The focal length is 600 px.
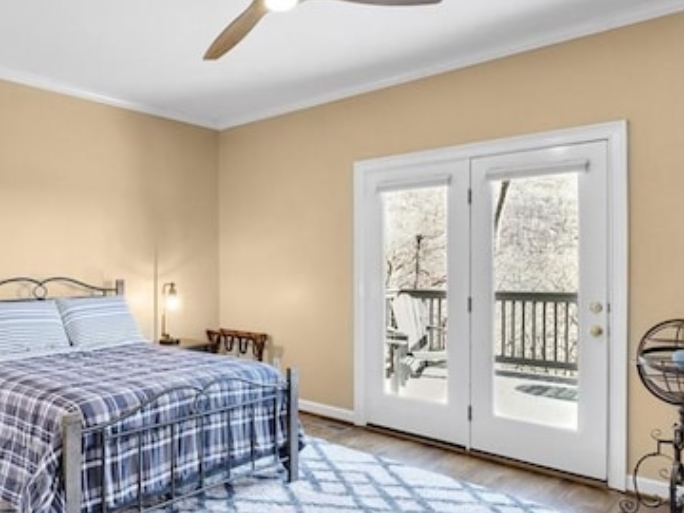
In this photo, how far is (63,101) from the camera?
4.41 metres

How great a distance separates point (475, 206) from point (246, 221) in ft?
7.44

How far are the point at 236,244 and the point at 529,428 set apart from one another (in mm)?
2998

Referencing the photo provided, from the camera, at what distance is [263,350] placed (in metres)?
5.31

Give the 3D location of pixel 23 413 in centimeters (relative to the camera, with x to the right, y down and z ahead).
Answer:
(-149, 74, 262)

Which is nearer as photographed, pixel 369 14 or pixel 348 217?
pixel 369 14

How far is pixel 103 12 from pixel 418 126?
7.43ft

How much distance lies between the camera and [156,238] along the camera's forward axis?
511 cm

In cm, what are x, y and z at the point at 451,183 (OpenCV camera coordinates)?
(73, -50, 423)

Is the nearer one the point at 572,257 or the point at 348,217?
the point at 572,257

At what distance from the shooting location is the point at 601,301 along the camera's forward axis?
11.9 feet

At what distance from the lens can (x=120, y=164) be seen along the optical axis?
4.83 meters

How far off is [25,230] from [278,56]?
2.23 metres

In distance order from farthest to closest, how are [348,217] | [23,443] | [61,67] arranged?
[348,217] → [61,67] → [23,443]

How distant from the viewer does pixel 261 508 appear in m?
2.98

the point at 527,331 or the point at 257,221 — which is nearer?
the point at 527,331

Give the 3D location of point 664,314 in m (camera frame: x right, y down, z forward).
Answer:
(1.71, 0.32, 3.46)

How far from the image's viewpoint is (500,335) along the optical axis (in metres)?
4.00

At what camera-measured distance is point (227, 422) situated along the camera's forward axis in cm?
309

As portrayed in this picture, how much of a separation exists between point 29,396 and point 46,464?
0.51m

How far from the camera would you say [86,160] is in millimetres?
4570

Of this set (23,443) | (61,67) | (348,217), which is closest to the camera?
(23,443)

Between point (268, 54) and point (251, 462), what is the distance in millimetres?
2583
